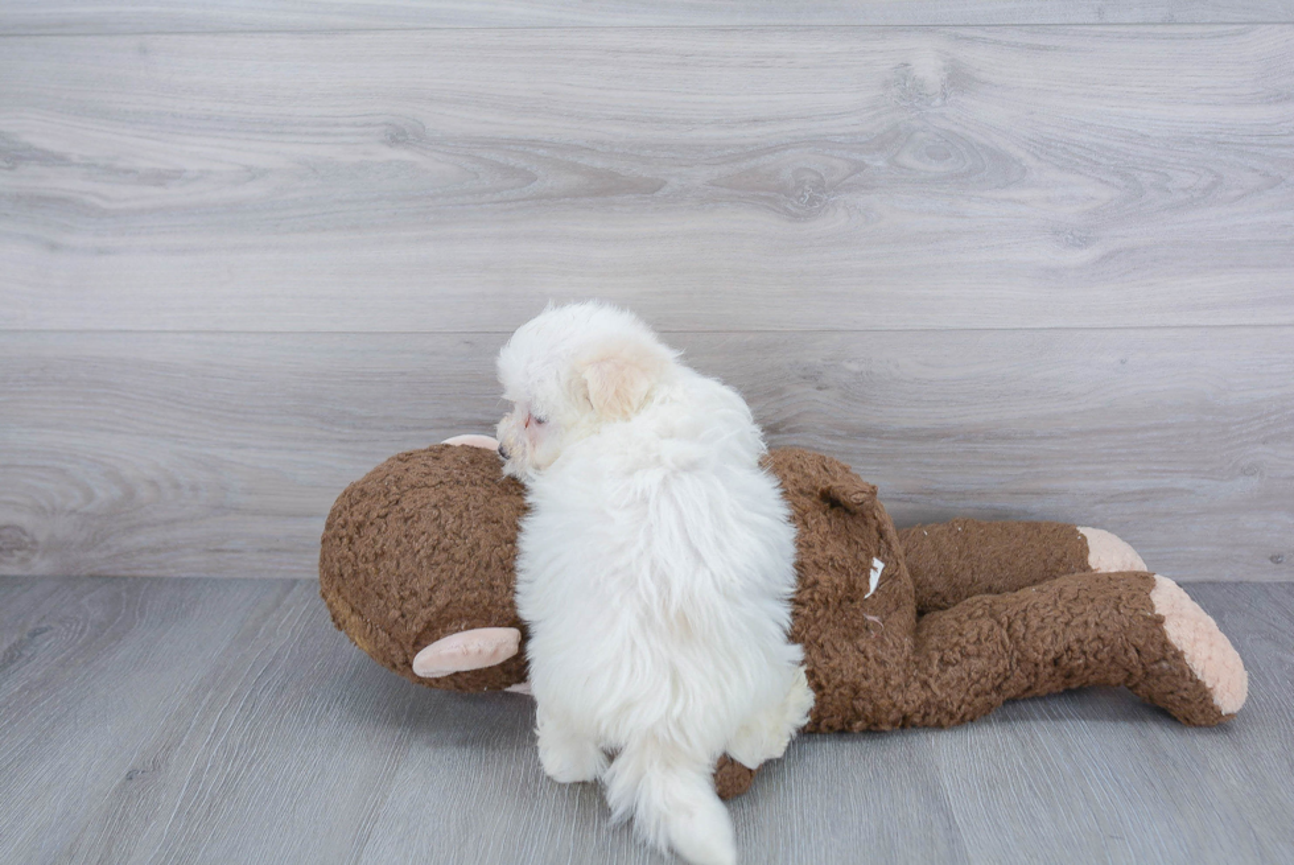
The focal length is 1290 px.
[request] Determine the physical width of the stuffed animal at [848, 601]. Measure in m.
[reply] 0.193
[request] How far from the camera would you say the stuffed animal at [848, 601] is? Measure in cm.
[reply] 71.5
